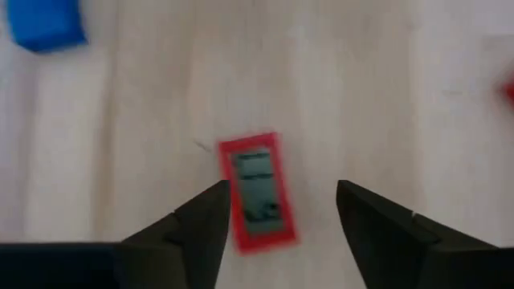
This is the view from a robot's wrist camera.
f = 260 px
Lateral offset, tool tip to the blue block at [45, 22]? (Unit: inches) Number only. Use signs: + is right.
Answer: -5.0
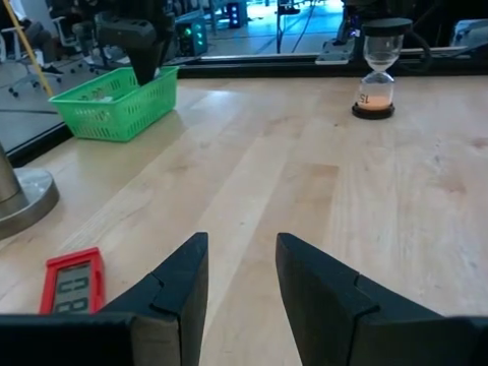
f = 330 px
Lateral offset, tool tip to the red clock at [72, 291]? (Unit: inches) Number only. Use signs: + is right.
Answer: -3.7
